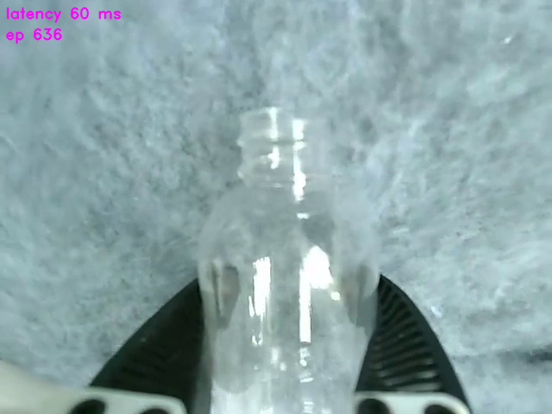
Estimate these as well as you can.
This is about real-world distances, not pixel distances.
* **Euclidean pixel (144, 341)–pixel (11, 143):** 86 millimetres.
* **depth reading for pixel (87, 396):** 71 millimetres.
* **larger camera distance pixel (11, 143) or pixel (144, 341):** Pixel (11, 143).
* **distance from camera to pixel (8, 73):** 114 millimetres.
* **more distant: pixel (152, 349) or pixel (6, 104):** Pixel (6, 104).
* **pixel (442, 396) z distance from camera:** 77 millimetres.
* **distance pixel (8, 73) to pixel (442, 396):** 141 millimetres.
